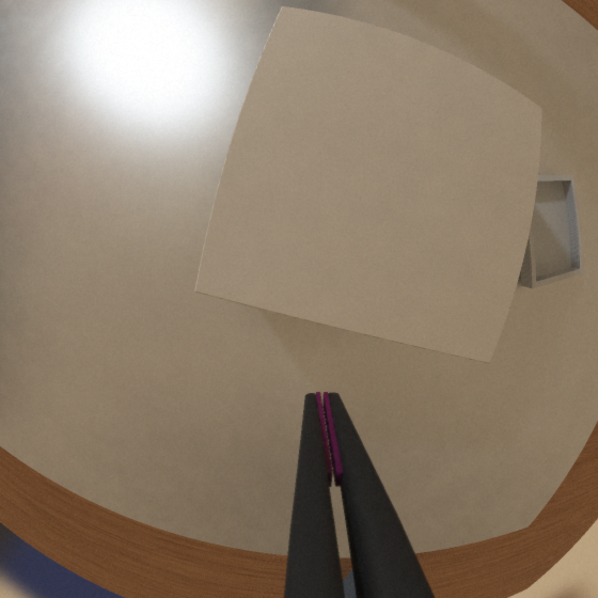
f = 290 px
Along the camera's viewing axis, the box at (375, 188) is 14.2cm out.
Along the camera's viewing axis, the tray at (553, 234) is 23.4cm out.
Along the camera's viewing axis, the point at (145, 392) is 27.8cm out.
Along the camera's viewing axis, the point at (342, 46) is 12.4cm out.
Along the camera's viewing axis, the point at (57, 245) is 24.5cm out.
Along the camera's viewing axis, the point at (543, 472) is 31.2cm out.
